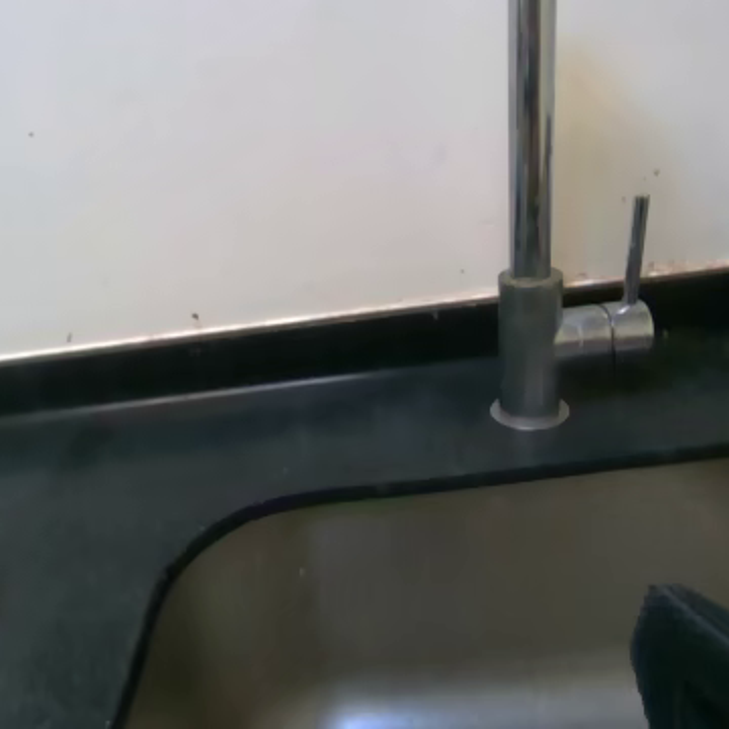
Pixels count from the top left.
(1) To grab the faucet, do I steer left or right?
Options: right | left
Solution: right
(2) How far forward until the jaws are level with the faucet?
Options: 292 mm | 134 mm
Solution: 292 mm
